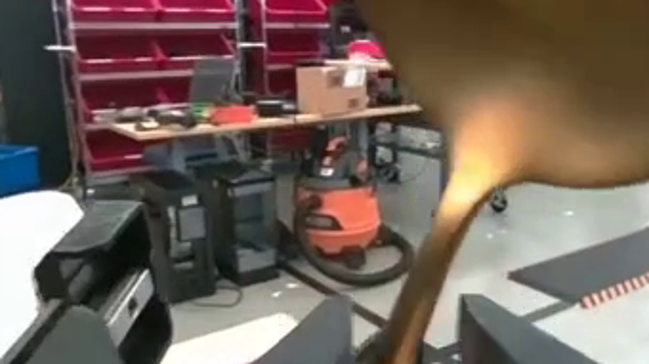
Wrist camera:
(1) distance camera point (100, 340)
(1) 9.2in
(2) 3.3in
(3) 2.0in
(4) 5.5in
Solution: 4
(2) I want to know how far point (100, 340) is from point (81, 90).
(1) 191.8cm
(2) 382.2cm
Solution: 2
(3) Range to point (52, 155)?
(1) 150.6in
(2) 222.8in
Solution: 1
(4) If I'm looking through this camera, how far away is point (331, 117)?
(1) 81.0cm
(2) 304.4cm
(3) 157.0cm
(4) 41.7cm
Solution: 2
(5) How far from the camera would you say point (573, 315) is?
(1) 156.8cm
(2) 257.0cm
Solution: 2
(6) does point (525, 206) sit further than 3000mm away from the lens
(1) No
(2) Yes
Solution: 2
